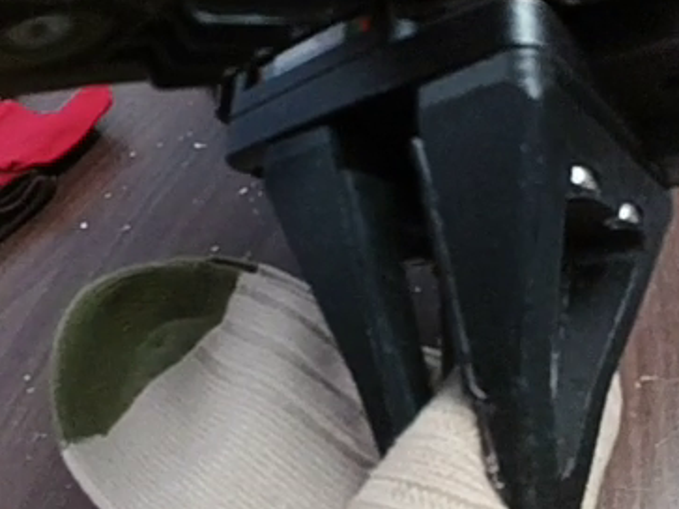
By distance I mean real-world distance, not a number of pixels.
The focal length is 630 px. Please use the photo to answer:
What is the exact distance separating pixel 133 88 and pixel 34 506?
28.7cm

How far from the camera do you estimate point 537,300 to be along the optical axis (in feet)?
0.273

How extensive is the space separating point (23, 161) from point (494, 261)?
274 mm

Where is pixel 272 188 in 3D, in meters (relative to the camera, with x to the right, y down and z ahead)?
(-0.013, -0.012, 0.116)

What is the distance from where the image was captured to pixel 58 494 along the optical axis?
158 millimetres

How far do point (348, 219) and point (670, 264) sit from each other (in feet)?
0.396

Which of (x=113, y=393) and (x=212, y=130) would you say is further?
(x=212, y=130)

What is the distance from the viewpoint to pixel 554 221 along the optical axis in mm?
83

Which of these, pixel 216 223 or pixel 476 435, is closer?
pixel 476 435

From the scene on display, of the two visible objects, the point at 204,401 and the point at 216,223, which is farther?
the point at 216,223

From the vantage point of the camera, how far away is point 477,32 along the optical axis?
85 mm

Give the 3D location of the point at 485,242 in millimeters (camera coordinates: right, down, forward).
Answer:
(20, -2, 86)

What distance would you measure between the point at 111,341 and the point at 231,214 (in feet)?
0.272

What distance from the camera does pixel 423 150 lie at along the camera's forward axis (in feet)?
0.300

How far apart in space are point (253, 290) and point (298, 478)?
0.192 feet

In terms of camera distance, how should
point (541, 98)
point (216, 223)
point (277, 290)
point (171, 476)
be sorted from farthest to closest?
point (216, 223)
point (277, 290)
point (171, 476)
point (541, 98)

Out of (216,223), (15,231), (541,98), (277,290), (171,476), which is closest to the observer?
(541,98)

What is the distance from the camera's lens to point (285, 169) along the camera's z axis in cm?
11.3

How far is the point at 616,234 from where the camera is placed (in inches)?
4.28

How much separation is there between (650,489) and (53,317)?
0.670 feet

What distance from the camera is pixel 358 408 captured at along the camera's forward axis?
0.489 feet

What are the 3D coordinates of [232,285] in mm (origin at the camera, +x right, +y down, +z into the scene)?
(-31, 9, 182)

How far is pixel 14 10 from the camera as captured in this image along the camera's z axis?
0.160 ft
